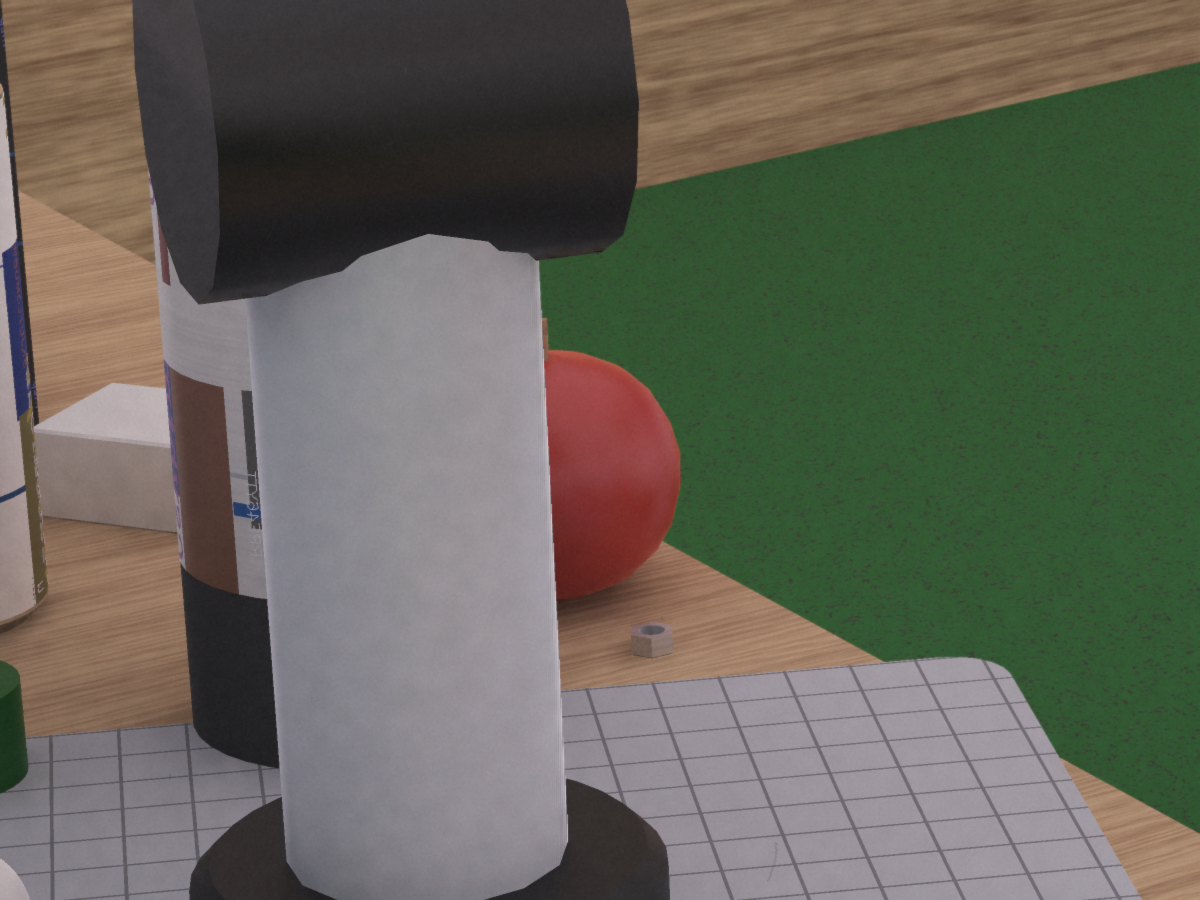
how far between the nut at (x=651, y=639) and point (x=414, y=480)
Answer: 24.4 centimeters
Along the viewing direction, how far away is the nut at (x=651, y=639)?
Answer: 102.6 centimeters
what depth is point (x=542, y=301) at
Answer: 357.4 centimeters
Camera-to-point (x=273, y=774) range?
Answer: 97.1 centimeters
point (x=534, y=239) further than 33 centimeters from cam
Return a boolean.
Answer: True
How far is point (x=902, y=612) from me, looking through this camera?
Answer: 286.8 centimeters
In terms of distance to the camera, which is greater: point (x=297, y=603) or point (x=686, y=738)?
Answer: Point (x=686, y=738)
